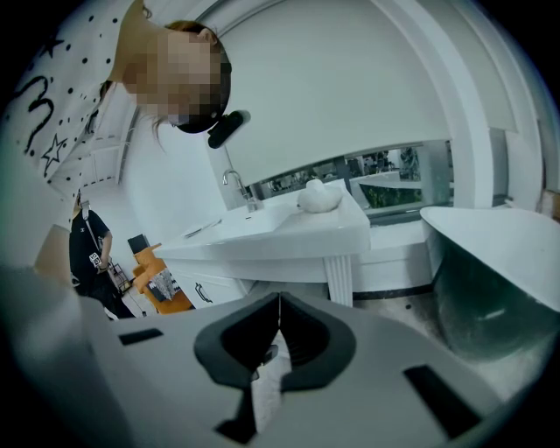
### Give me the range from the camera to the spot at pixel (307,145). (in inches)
28.3

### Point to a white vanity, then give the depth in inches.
(288,235), 8.3 inches

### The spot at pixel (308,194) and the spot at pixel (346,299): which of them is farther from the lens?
spot at pixel (308,194)

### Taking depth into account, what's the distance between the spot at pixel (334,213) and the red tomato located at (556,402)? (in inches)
Not found.

